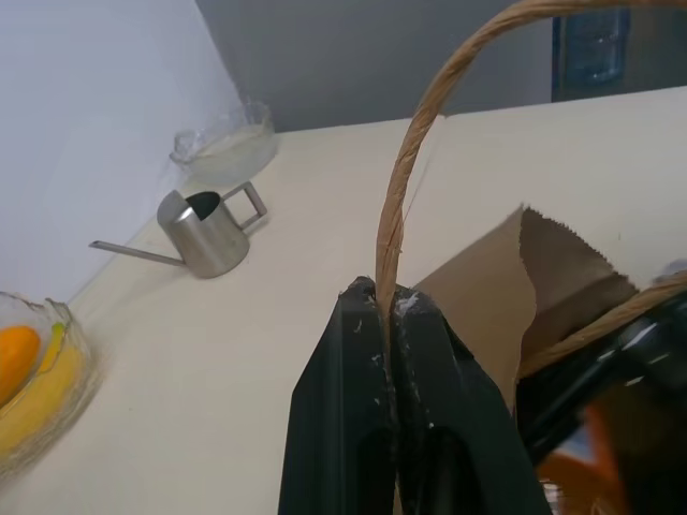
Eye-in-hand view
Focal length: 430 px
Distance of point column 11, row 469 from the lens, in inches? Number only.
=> 14.9
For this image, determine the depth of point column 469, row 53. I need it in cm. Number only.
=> 8.4
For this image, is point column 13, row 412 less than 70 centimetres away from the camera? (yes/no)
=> Yes.
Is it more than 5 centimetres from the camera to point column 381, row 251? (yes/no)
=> Yes.
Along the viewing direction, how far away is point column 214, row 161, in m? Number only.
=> 0.649
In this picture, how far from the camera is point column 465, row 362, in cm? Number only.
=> 6.8
